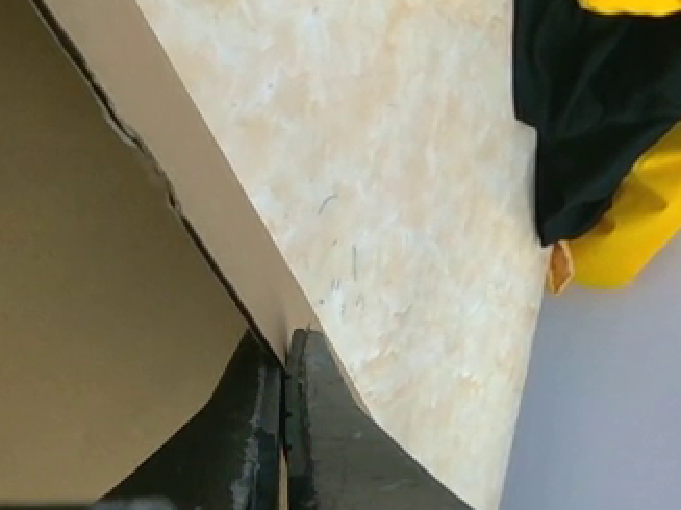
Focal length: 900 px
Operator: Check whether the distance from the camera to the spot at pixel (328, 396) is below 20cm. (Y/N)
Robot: Y
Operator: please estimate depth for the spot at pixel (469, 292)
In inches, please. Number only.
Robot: 28.2
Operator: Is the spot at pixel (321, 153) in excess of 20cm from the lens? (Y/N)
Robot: Y
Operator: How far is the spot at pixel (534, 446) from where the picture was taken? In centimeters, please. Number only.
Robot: 94.5
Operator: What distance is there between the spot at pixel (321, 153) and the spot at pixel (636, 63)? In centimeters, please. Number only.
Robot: 37.1
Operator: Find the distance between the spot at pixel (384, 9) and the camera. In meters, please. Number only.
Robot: 0.530
